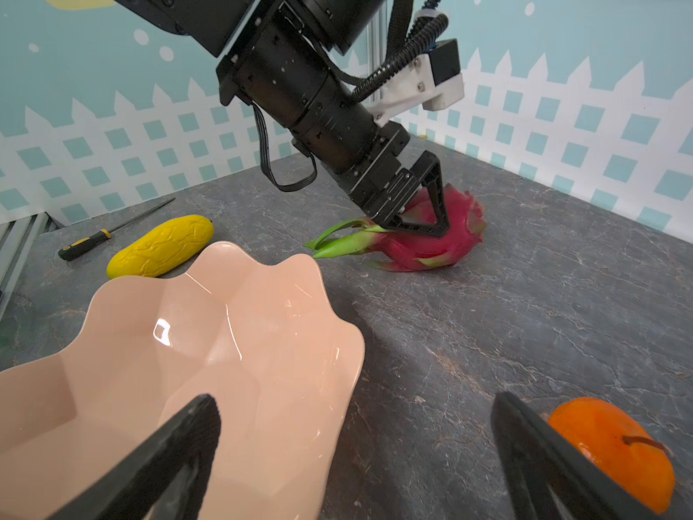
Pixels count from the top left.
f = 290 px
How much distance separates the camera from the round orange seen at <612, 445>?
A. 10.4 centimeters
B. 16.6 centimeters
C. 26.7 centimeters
B
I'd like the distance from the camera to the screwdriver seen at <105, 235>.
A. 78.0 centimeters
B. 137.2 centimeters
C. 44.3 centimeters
C
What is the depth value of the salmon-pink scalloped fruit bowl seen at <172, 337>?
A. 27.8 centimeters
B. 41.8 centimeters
A
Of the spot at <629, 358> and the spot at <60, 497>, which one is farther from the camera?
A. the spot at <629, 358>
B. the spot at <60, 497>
A
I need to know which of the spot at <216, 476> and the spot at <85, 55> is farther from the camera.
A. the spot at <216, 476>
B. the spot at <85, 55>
B
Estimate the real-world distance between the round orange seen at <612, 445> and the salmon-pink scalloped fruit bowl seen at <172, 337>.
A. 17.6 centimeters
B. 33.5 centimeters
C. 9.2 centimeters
B
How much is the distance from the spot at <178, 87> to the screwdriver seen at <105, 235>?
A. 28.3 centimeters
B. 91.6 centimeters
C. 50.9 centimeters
A
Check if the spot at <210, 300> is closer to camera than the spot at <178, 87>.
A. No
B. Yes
B
